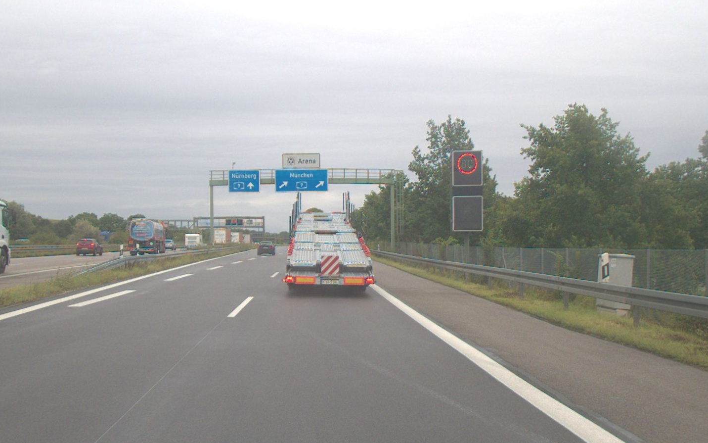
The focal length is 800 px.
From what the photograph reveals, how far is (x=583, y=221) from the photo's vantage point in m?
47.2

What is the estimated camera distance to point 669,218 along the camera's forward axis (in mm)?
48951

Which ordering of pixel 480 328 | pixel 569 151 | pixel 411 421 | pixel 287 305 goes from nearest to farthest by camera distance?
pixel 411 421 < pixel 480 328 < pixel 287 305 < pixel 569 151

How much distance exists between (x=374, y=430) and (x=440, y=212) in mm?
62258

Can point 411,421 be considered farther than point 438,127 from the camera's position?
No

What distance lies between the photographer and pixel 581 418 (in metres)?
7.28

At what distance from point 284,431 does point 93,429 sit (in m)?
1.57

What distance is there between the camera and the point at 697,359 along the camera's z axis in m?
11.1

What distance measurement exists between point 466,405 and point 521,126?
4467cm

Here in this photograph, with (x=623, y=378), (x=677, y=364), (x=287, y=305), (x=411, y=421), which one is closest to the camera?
(x=411, y=421)

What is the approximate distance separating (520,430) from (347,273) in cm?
1529

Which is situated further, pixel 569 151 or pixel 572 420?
pixel 569 151

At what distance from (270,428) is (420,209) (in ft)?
199

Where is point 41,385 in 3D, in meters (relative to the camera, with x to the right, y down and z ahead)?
(-3.29, 1.64, 8.24)

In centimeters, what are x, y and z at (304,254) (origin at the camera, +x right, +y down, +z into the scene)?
(-149, 93, 2377)

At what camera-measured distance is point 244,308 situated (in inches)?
718

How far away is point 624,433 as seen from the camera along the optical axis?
6717 millimetres

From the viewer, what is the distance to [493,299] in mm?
22804

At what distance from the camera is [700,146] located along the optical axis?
6173 cm

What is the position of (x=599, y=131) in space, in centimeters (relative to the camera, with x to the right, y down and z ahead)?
(1447, -503, 4795)

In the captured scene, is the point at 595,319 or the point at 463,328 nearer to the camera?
the point at 463,328

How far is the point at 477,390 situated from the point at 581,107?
42.0m

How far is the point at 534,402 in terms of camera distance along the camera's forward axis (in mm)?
7922
